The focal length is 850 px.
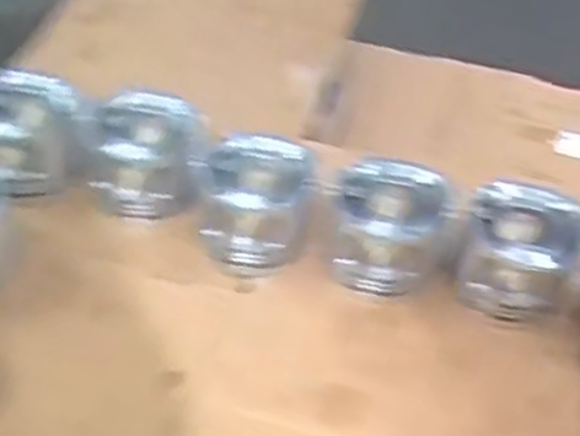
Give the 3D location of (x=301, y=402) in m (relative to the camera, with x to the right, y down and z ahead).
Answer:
(0.010, 0.158, 0.718)

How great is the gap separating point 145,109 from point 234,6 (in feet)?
1.271

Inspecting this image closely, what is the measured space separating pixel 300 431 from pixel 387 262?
0.180 meters

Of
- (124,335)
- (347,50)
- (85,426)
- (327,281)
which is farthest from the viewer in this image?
(347,50)

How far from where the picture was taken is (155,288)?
0.788 metres

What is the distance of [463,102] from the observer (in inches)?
51.17

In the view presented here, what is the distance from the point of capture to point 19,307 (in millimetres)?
732

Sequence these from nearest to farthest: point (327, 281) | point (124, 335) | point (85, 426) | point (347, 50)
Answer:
1. point (85, 426)
2. point (124, 335)
3. point (327, 281)
4. point (347, 50)

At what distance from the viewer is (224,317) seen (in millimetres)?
773

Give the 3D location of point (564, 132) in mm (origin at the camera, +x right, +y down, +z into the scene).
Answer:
(392, -121, 1256)

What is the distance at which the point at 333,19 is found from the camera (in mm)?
1337

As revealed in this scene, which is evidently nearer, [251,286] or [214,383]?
[214,383]

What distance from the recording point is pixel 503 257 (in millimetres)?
761

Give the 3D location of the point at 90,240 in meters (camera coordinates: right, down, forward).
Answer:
(-0.192, 0.022, 0.810)

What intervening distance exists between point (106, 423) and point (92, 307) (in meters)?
0.120

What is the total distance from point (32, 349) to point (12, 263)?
0.087 meters

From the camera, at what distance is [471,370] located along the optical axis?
2.466ft

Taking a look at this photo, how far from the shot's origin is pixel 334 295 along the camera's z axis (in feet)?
2.640

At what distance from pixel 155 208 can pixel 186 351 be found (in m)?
0.164

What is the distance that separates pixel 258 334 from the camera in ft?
2.511

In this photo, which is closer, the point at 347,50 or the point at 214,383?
the point at 214,383

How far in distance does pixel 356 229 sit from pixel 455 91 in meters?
0.602
